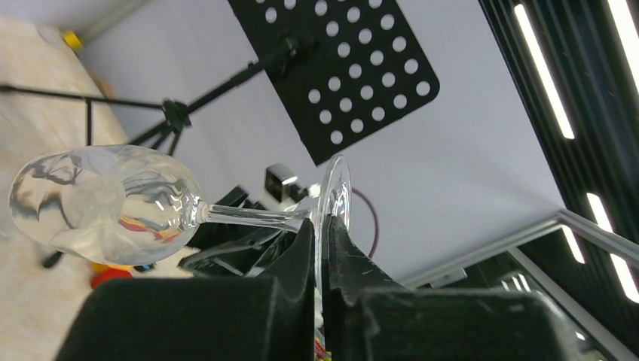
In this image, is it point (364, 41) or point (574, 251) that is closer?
point (364, 41)

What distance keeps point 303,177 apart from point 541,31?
7.969 feet

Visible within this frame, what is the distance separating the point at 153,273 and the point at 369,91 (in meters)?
0.607

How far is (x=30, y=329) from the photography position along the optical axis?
47.6cm

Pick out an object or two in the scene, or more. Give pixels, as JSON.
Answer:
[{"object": "bowl", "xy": [105, 203]}]

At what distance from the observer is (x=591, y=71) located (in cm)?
208.3

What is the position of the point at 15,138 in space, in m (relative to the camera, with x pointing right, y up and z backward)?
(-0.562, 0.078, -0.585)

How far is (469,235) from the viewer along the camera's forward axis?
89.6 cm

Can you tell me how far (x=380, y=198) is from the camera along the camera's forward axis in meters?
0.893

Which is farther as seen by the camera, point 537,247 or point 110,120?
point 537,247

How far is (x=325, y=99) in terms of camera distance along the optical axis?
597mm

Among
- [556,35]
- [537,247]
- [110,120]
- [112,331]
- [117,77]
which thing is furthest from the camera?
[537,247]

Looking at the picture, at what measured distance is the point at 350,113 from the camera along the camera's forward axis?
1.933 ft

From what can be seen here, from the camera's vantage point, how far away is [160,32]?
85.6 centimetres

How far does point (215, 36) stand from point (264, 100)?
0.208 metres

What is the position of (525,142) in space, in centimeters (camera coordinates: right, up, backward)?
(51.0, 9.7, -82.0)

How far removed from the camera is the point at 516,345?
30mm

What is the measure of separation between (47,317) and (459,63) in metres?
0.956
